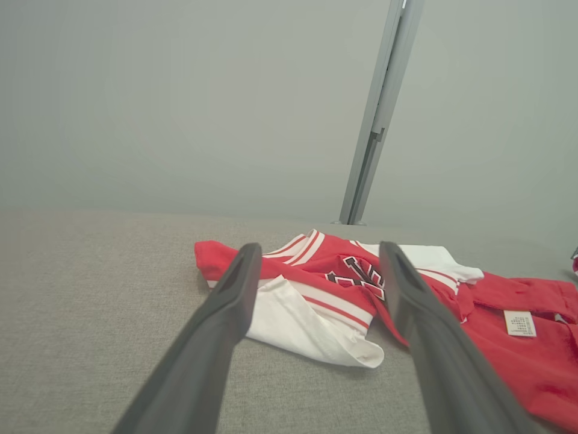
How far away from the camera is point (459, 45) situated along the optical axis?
0.64 m

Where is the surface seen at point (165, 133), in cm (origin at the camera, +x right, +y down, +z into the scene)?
(-25.2, -17.0, 64.6)

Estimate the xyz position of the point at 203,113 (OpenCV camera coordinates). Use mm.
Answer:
(-173, -212, 639)

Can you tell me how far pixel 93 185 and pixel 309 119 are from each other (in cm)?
48.4

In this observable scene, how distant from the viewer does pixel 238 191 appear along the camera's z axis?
0.72 meters

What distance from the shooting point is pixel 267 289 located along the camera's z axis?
0.25m

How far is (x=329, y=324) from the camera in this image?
0.23 meters

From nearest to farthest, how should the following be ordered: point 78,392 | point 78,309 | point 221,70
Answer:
point 78,392
point 78,309
point 221,70

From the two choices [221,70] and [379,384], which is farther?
[221,70]

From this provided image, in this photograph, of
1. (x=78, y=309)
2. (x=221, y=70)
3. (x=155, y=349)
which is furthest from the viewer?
(x=221, y=70)

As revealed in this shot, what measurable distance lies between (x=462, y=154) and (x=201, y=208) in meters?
0.69

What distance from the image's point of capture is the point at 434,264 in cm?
33.8

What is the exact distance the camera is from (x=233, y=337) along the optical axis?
0.258 feet

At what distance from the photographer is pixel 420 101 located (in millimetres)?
692

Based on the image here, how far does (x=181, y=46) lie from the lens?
1.914 ft

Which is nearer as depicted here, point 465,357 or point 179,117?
point 465,357

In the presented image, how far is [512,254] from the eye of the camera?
0.47 m

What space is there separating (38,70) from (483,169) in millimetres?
1026

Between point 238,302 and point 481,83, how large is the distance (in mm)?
852

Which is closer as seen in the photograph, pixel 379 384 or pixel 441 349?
pixel 441 349

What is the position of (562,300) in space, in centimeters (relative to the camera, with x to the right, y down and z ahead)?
(28.6, 8.7, 26.9)

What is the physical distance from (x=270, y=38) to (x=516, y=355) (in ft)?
2.10

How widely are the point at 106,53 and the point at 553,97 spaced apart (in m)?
1.05
